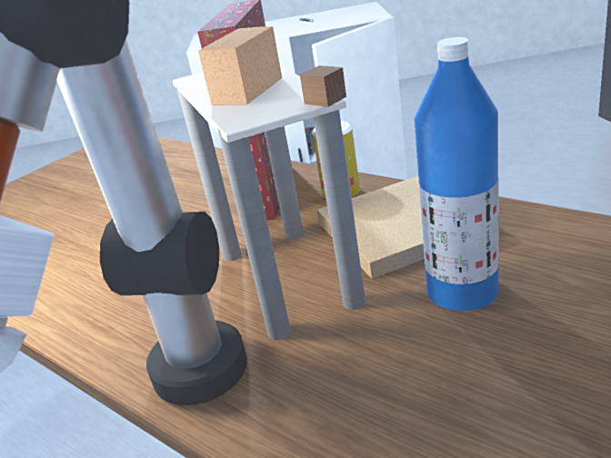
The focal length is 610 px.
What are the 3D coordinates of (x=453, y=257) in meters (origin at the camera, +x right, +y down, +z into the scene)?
(0.170, 0.033, 0.694)

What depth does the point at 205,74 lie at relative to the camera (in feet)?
2.18

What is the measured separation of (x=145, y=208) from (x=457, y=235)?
0.34 meters

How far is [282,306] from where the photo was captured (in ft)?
2.36

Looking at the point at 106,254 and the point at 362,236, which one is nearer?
the point at 106,254

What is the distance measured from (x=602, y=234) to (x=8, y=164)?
0.74 m

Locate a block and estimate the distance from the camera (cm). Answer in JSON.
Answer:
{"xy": [323, 85], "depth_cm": 60.5}

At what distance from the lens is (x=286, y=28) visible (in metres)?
2.04

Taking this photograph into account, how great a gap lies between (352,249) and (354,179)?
30.9 cm

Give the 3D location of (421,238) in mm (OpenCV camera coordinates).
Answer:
(160, 13, 833)

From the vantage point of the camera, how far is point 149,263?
23.11 inches

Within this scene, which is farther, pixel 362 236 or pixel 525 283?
pixel 362 236

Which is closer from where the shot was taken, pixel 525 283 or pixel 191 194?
pixel 525 283

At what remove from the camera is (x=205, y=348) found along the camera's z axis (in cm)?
66.2

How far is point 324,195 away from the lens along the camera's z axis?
3.390 ft

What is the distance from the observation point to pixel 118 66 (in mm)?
505

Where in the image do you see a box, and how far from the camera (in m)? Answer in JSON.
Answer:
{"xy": [240, 65], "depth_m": 0.644}

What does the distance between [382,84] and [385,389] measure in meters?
1.50

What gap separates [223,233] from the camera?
889 mm

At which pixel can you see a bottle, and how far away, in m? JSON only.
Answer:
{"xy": [458, 183], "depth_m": 0.644}
